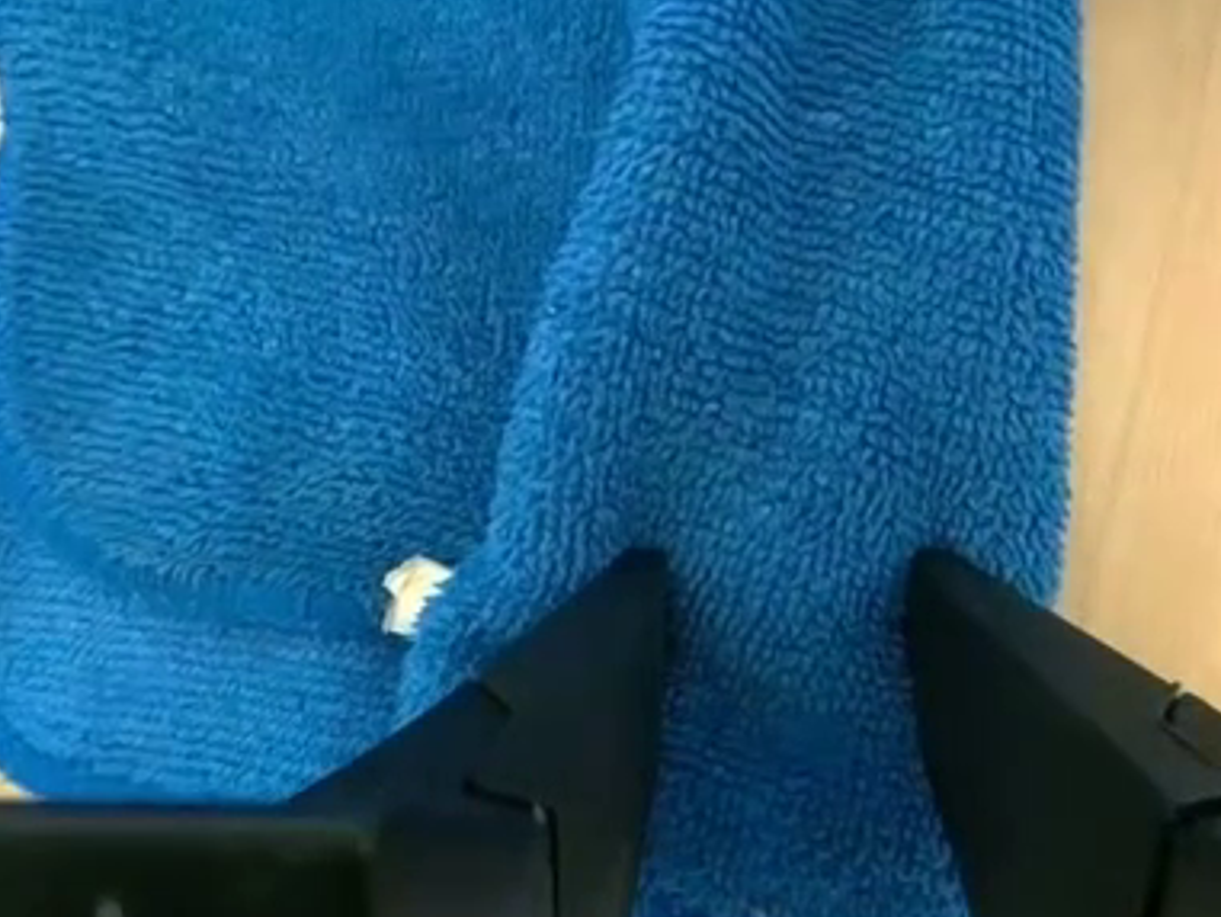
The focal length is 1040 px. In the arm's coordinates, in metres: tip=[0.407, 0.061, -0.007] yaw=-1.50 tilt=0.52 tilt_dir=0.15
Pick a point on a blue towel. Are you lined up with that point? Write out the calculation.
Blue towel: pixel (767, 530)
Where the gripper would land: (790, 612)
Error right in the picture ≈ -0.002 m
Error up in the picture ≈ 0.008 m
Picture right, in the arm's axes = (cos(yaw), sin(yaw)) = (cos(-1.50), sin(-1.50)) = (0.071, -0.997)
Picture up, in the arm's axes = (-sin(yaw), cos(yaw)) = (0.997, 0.071)
Move = error right · picture right + error up · picture up = -0.002 · (0.071, -0.997) + 0.008 · (0.997, 0.071) = (0.008, 0.003) m
Goal = tip + move = (0.407, 0.061) + (0.008, 0.003) = (0.415, 0.064) m
Length of the move = √(0.008² + 0.003²) = 0.009 m
Lined up (within 0.02 m)? 0.009 < 0.02, so yes
